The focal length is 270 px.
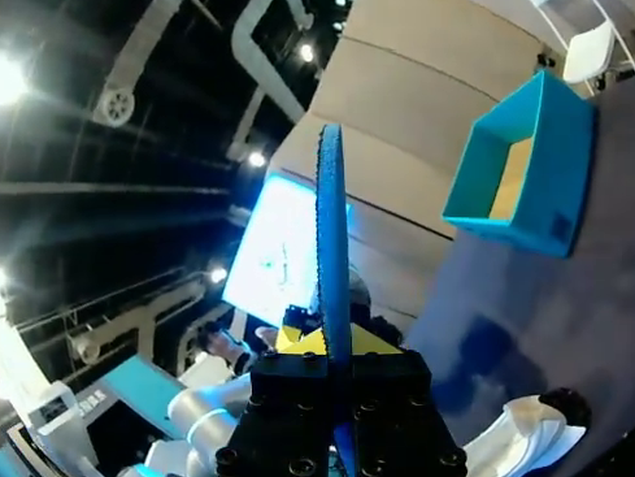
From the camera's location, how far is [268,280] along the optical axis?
198.5 centimetres

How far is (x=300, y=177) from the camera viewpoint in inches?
77.79

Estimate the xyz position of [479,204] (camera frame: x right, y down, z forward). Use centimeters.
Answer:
(44.7, -9.0, 65.7)

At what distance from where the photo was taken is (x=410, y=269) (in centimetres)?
199.4

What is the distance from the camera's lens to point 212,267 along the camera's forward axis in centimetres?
572.5

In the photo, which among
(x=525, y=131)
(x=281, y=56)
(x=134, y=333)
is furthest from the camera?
(x=281, y=56)

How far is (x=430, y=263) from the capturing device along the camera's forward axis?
194.5 cm

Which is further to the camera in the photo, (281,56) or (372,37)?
(281,56)

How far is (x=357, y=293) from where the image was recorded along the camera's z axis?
1.280 ft

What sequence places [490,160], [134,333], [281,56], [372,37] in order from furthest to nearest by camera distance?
[281,56], [134,333], [372,37], [490,160]

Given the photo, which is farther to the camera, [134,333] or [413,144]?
[134,333]

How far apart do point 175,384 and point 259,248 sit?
6.162 ft

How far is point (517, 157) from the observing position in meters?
0.563

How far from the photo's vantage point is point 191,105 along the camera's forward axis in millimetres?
3822

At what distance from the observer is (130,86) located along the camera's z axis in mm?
2623

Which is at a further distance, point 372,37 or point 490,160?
point 372,37

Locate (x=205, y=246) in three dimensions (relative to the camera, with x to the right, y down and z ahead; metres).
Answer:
(-2.358, 0.181, 5.438)

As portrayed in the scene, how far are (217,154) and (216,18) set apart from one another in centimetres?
258.7

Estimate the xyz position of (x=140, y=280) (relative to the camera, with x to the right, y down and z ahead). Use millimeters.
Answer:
(-3144, 764, 4089)

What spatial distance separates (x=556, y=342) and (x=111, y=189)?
443.7 centimetres

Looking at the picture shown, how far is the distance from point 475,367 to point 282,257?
1.627 metres

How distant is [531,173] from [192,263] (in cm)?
580.9

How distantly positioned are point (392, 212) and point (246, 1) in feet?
14.545
